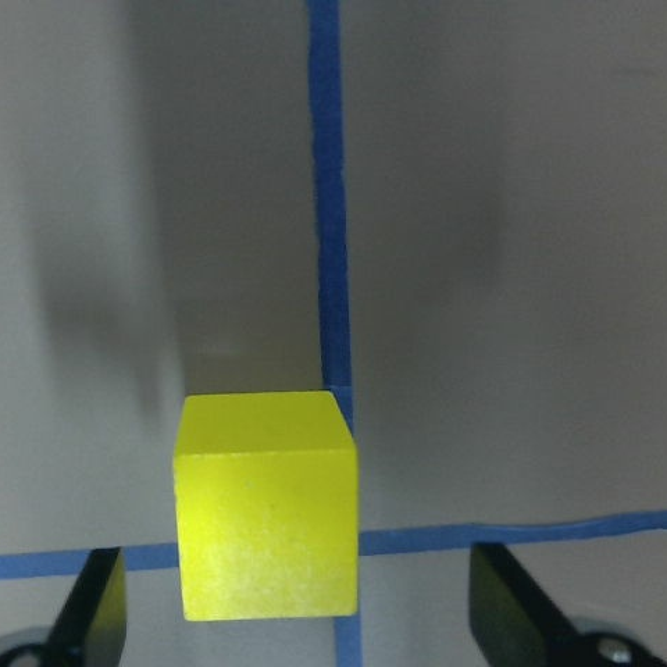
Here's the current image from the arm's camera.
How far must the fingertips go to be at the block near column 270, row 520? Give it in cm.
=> 1.8 cm
